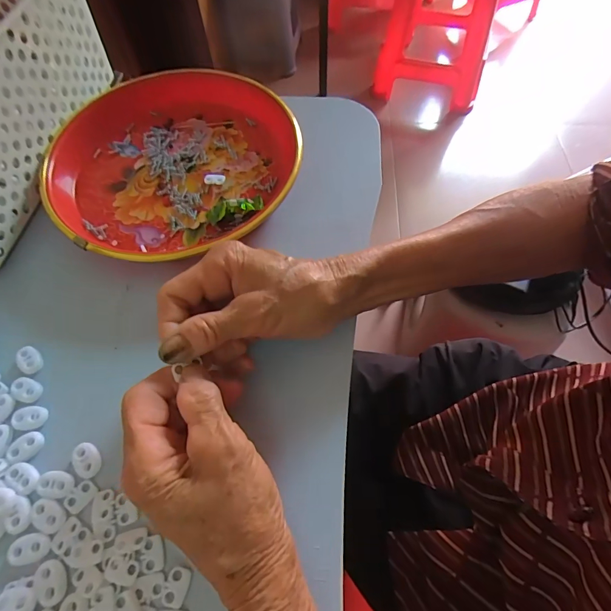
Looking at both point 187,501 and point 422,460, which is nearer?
point 187,501

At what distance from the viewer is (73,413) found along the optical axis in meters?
0.255

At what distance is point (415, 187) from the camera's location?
1.766m

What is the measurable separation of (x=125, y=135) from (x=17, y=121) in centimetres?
9.2

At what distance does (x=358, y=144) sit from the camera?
418mm

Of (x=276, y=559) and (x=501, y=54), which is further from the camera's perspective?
(x=501, y=54)

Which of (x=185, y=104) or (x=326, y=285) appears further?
(x=185, y=104)

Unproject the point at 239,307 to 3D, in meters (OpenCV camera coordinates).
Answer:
(-0.037, 0.001, 0.214)

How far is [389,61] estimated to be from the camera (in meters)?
1.535

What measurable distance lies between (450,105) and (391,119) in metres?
0.245

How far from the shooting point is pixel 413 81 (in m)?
1.446

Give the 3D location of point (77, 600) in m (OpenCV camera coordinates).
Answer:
(-0.123, 0.159, 0.204)

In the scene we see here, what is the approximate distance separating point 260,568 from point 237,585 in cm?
1.2

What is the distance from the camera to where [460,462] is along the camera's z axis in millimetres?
344

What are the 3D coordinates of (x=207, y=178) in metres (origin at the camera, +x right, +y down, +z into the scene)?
(-0.087, -0.113, 0.337)

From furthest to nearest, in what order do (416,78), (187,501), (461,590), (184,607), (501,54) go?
(501,54)
(416,78)
(461,590)
(184,607)
(187,501)

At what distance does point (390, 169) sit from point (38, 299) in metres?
1.528

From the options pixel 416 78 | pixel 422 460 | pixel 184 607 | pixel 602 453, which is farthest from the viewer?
pixel 416 78

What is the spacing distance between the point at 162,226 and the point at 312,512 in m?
0.247

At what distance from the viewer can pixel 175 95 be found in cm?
37.4

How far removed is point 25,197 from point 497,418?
455mm

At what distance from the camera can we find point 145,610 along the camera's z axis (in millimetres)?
204

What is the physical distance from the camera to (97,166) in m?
0.353
